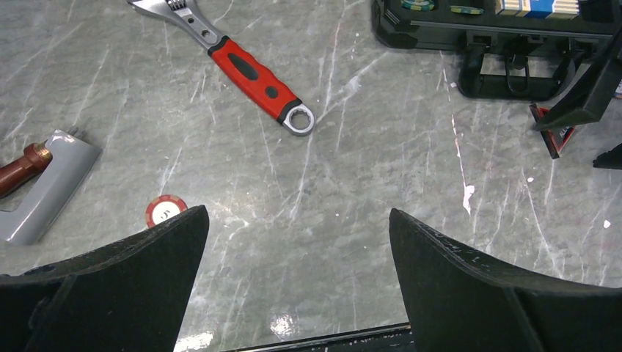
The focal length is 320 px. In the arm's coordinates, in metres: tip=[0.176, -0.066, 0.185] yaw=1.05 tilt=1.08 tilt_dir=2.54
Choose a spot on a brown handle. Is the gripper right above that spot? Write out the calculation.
Brown handle: pixel (31, 164)
Spot straight below the gripper: (277, 226)
Error right in the image ~ -0.225 m
Error up in the image ~ 0.050 m
Image right, in the arm's axes = (cos(yaw), sin(yaw)) = (cos(1.05), sin(1.05)) = (0.498, 0.867)
Image up, in the arm's axes = (-sin(yaw), cos(yaw)) = (-0.867, 0.498)
Move = error right * image right + error up * image up = -0.225 * (0.498, 0.867) + 0.050 * (-0.867, 0.498) = (-0.155, -0.170) m
Goal = tip + move = (0.176, -0.066) + (-0.155, -0.170) = (0.021, -0.236) m
Length of the move = sqrt((-0.155)**2 + (-0.170)**2) = 0.230 m
Lined up (within 0.02 m)? 0.230 >= 0.02, so no
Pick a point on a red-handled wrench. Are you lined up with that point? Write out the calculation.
Red-handled wrench: pixel (251, 76)
Spot straight below the gripper: (277, 226)
Error right in the image ~ -0.033 m
Error up in the image ~ 0.152 m
Image right, in the arm's axes = (cos(yaw), sin(yaw)) = (cos(1.05), sin(1.05)) = (0.498, 0.867)
Image up, in the arm's axes = (-sin(yaw), cos(yaw)) = (-0.867, 0.498)
Move = error right * image right + error up * image up = -0.033 * (0.498, 0.867) + 0.152 * (-0.867, 0.498) = (-0.148, 0.047) m
Goal = tip + move = (0.176, -0.066) + (-0.148, 0.047) = (0.028, -0.019) m
Length of the move = sqrt((-0.148)**2 + 0.047**2) = 0.155 m
Lined up (within 0.02 m)? 0.155 >= 0.02, so no
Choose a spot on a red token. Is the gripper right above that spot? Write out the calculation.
Red token: pixel (167, 205)
Spot straight below the gripper: (277, 226)
Error right in the image ~ -0.109 m
Error up in the image ~ 0.018 m
Image right, in the arm's axes = (cos(yaw), sin(yaw)) = (cos(1.05), sin(1.05)) = (0.498, 0.867)
Image up, in the arm's axes = (-sin(yaw), cos(yaw)) = (-0.867, 0.498)
Move = error right * image right + error up * image up = -0.109 * (0.498, 0.867) + 0.018 * (-0.867, 0.498) = (-0.070, -0.086) m
Goal = tip + move = (0.176, -0.066) + (-0.070, -0.086) = (0.106, -0.152) m
Length of the move = sqrt((-0.070)**2 + (-0.086)**2) = 0.111 m
Lined up (within 0.02 m)? 0.111 >= 0.02, so no
